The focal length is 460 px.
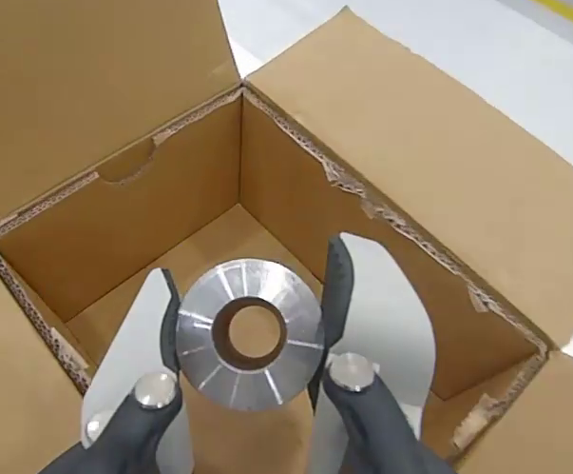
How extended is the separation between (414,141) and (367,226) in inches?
2.92

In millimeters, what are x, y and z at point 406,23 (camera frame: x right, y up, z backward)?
(455, 811, -1789)

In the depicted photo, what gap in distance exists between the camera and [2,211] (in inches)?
11.33

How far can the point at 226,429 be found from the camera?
15.19 inches

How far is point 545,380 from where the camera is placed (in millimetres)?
278

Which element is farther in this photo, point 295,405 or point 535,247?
point 295,405

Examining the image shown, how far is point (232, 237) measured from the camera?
1.573 ft

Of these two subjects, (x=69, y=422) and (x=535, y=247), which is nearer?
(x=69, y=422)

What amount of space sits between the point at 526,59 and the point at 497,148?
1.703 meters

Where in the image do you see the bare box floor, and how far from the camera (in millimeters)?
[244,452], 378 millimeters

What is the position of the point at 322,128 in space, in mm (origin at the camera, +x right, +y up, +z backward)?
(26, 80, -357)

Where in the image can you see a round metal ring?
[247, 333]

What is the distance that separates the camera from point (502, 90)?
1.659m

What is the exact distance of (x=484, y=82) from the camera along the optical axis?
166.9 cm

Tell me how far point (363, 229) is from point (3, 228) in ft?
0.832

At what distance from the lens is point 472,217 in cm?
32.6

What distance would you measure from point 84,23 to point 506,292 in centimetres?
32.1

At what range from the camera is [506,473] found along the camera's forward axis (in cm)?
24.5

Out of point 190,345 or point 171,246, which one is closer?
point 190,345
